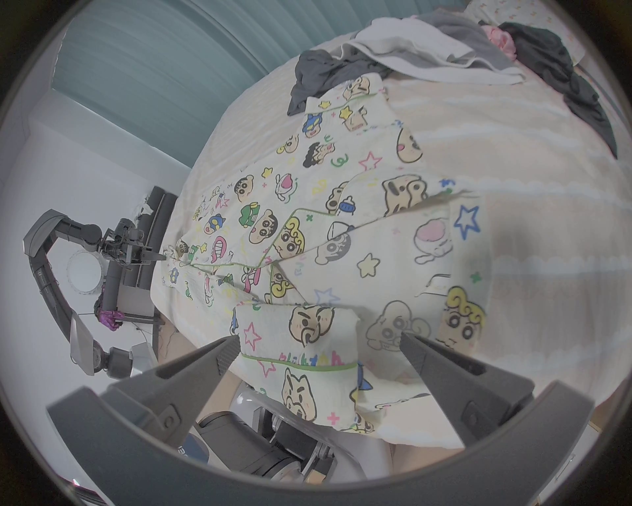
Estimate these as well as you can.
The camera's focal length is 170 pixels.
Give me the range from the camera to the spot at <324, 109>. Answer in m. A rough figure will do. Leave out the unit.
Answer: 0.23
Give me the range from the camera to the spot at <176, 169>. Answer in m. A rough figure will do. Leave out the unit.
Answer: 1.64
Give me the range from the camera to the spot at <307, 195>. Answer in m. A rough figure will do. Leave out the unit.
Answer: 0.21
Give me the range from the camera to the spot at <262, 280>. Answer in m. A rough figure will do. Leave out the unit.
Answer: 0.20
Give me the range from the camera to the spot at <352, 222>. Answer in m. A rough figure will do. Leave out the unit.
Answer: 0.16
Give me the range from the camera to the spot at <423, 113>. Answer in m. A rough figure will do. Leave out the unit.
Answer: 0.16
